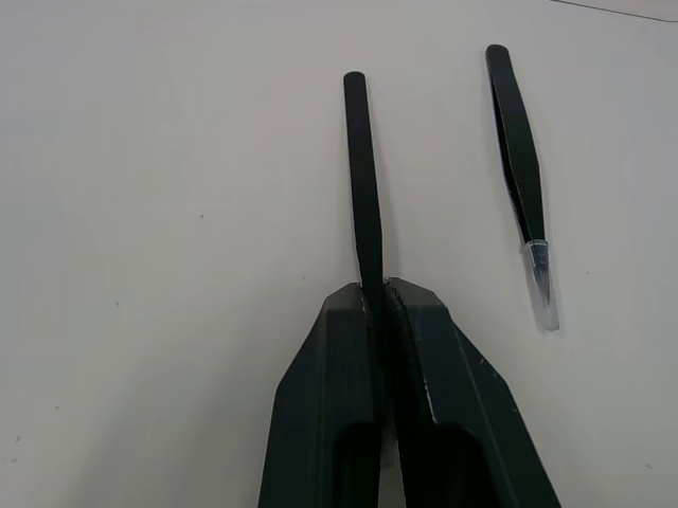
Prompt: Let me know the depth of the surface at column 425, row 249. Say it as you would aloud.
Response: four inches

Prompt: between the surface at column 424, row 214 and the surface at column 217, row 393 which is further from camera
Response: the surface at column 424, row 214

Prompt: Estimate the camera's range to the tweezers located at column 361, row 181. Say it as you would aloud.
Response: five inches

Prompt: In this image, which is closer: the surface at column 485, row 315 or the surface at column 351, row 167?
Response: the surface at column 485, row 315

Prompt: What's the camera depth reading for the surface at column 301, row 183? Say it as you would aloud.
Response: five inches

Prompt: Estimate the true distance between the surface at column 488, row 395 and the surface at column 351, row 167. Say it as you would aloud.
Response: three inches

